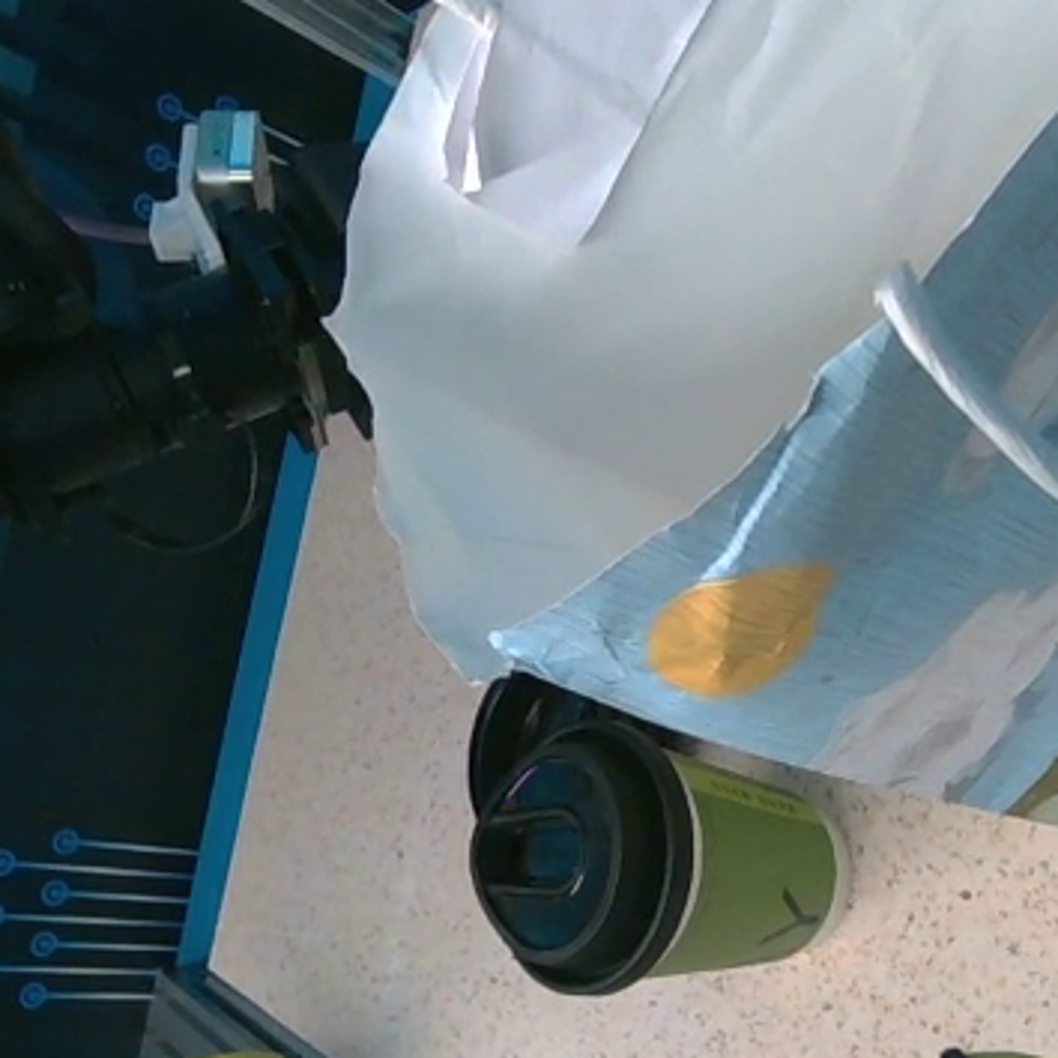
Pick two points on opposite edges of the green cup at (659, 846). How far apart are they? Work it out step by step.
True size ~ 12.8 cm
Opposite edges: (478, 883), (823, 814)
Size in the image = sqrt((823 - 478)**2 + (883 - 814)**2) = 352 px
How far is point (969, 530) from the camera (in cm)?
17.8
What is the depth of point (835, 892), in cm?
42.5
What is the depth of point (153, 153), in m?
0.814
